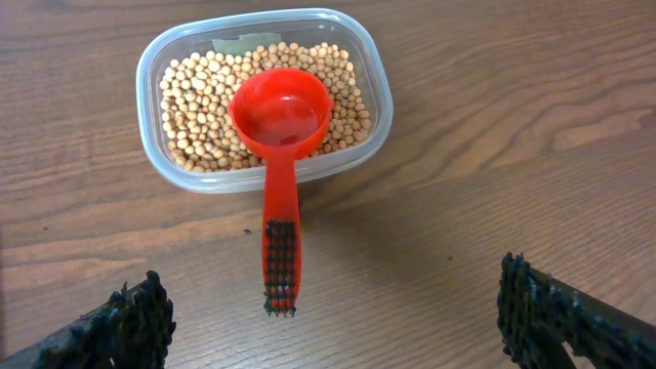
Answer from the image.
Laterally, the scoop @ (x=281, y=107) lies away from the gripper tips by 1.3 inches to the left.
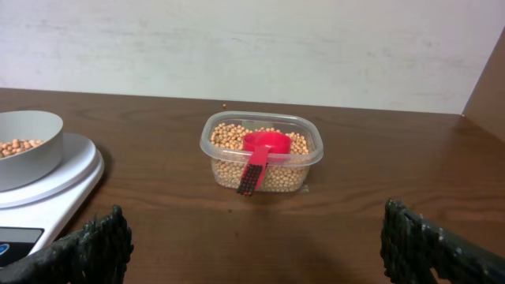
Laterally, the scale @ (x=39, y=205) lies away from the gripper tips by 9.2 inches to the left.
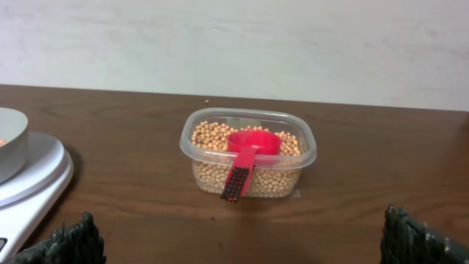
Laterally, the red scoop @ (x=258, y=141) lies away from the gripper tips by 1.1 inches to the right.
